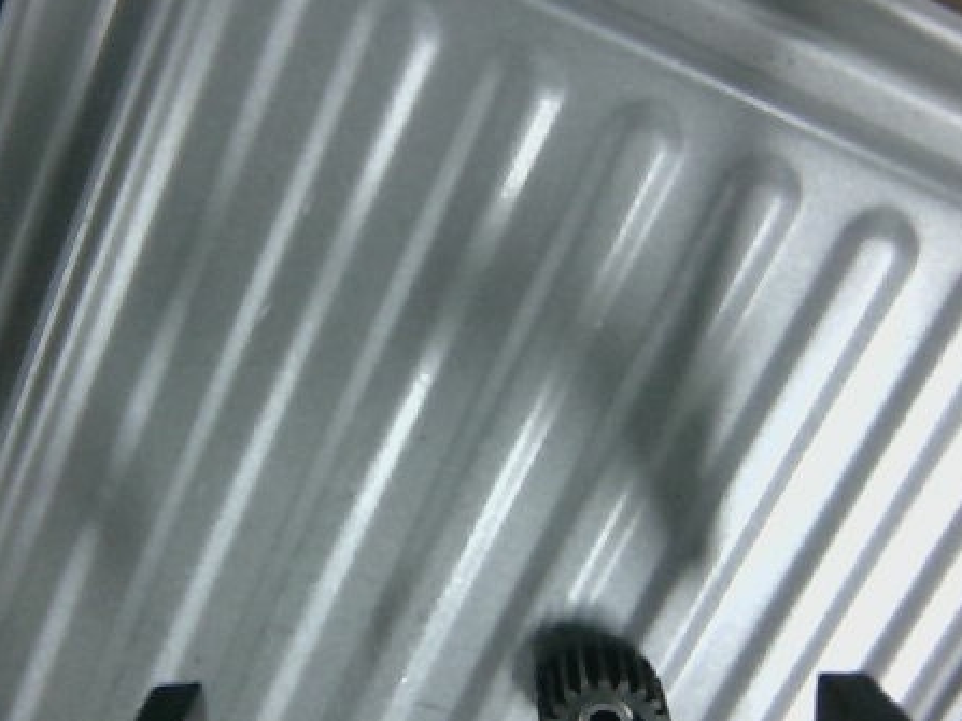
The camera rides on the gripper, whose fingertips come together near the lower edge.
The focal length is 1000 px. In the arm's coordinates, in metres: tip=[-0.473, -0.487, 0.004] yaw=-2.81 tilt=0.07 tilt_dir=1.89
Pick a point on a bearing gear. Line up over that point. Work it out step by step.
Bearing gear: at (601, 700)
Where the gripper would land: (499, 663)
Gap right in the picture ≈ 0.015 m
Gap up in the picture ≈ -0.001 m
Picture right, in the arm's axes = (cos(yaw), sin(yaw)) = (cos(-2.81), sin(-2.81)) = (-0.946, -0.326)
Picture up, in the arm's axes = (-sin(yaw), cos(yaw)) = (0.326, -0.946)
Move = gap right · picture right + gap up · picture up = 0.015 · (-0.946, -0.326) + (-0.001) · (0.326, -0.946) = (-0.015, -0.004) m
Target = tip + move = (-0.473, -0.487) + (-0.015, -0.004) = (-0.488, -0.491) m
Distance to move = √((-0.015)² + (-0.004)²) = 0.016 m
Lined up before the move (within 0.02 m)? 0.016 < 0.02, so yes
